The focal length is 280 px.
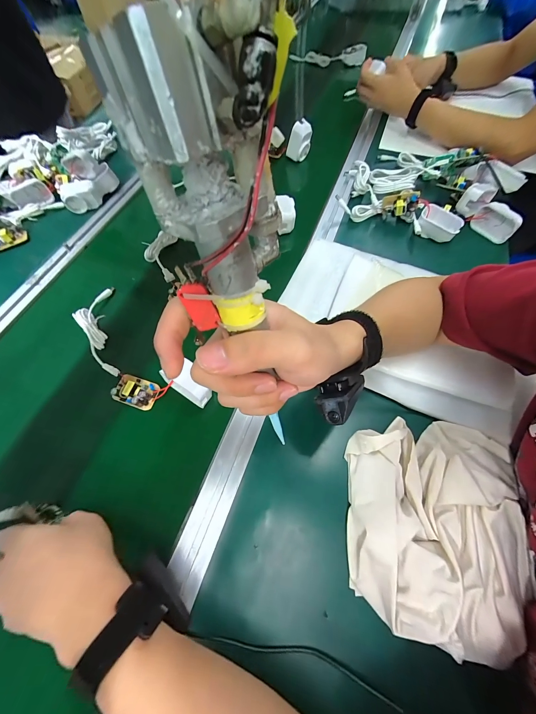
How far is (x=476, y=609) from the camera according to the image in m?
0.23

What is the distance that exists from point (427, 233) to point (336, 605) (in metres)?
0.57

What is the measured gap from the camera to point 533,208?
28.12 inches

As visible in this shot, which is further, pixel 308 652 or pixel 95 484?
pixel 95 484

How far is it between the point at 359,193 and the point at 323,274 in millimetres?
233

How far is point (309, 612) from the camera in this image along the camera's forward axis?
0.27m

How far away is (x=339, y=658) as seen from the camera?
10.02 inches

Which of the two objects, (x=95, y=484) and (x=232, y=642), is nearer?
(x=232, y=642)

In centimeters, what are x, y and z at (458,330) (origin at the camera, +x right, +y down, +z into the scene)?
(21.0, -3.0, 30.4)

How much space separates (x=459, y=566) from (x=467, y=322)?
0.23m

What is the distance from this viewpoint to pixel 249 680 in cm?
22.0

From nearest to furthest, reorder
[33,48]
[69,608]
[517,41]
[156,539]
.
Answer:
[69,608]
[156,539]
[517,41]
[33,48]

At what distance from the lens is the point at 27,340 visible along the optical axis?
1.458 feet

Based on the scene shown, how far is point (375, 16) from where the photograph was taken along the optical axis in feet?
4.54

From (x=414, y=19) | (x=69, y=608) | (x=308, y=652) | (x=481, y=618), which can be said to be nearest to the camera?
(x=69, y=608)

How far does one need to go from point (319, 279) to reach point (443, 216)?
0.854 ft

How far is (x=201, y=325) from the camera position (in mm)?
161

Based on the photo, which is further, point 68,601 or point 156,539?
point 156,539

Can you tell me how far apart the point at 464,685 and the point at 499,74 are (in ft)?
4.21

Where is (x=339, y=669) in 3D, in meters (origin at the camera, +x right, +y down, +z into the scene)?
(0.064, 0.283, 0.250)

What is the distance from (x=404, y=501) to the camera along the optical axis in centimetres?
29.4

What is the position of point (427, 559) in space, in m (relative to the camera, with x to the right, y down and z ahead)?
(0.144, 0.182, 0.248)

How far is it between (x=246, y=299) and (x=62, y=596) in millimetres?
260
